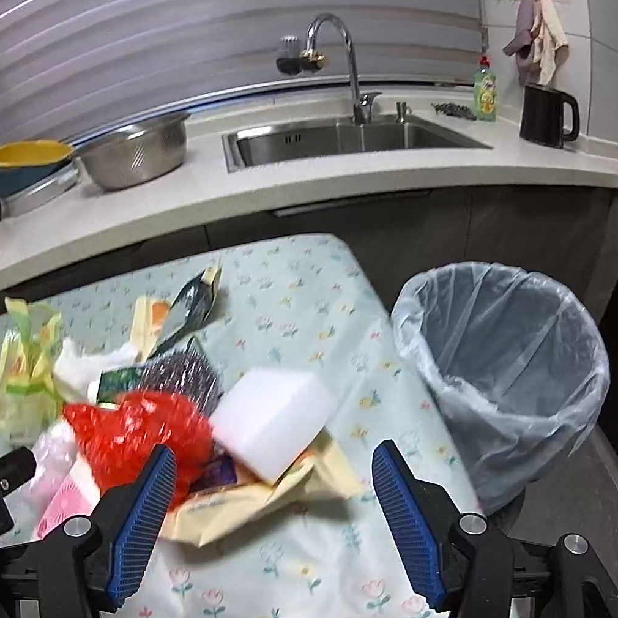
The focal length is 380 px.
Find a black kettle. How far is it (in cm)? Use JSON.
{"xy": [541, 125], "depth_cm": 65.0}
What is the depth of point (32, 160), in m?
0.83
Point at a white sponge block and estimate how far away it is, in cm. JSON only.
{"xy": [273, 413], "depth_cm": 22.5}
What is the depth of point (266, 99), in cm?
93.8
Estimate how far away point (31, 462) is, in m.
0.17
